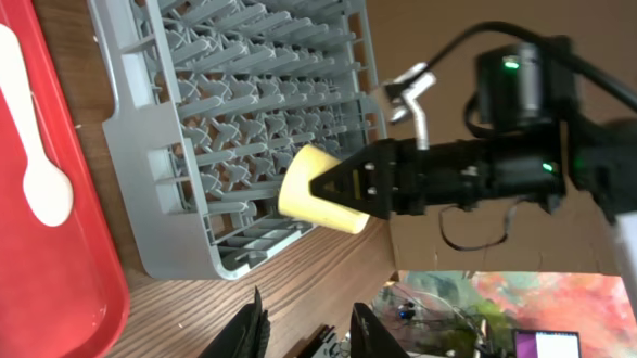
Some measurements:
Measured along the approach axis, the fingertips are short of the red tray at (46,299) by 14.4cm.
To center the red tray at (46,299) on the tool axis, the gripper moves 21.1cm left and 12.6cm down.
